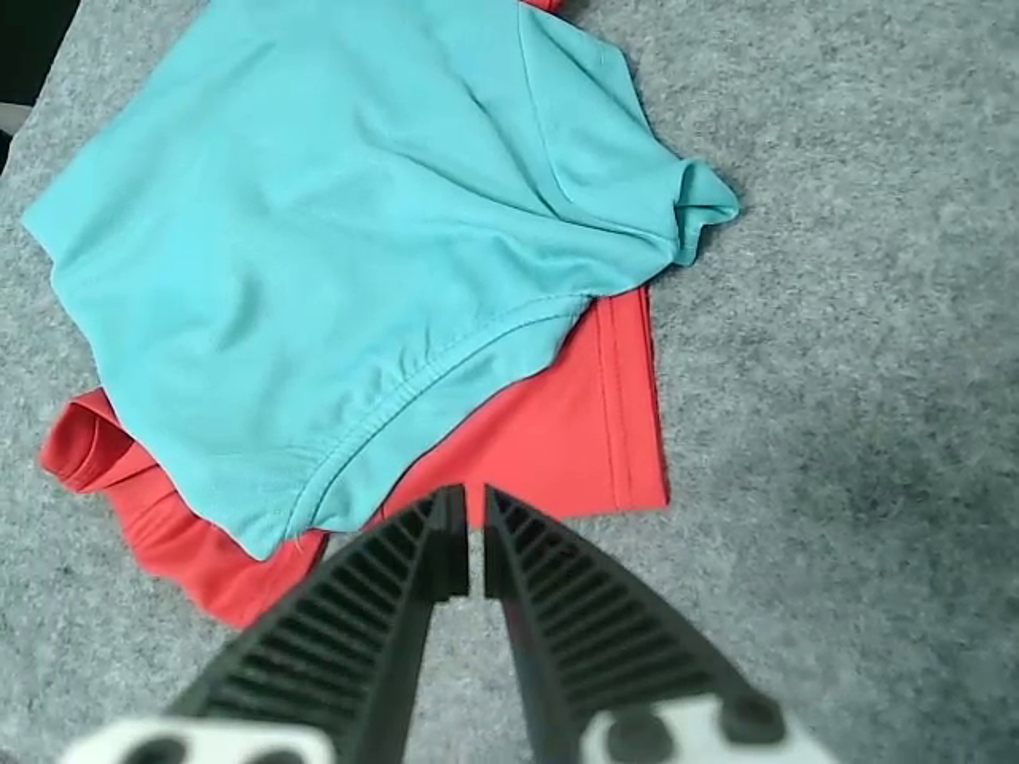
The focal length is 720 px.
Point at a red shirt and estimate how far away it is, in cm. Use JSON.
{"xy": [550, 440], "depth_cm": 26.3}
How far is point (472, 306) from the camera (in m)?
0.27
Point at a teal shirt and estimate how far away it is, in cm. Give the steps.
Location: (349, 272)
Edge pixels: (113, 401), (578, 30)
Apparent span = √((578 - 113)² + (401 - 30)²) = 595 px
True span ≈ 23.3 cm
Distance = focal length · true span / apparent span = 720 · 23.3 / 595 = 28.2 cm
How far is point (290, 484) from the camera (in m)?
0.26
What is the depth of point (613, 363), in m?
0.26
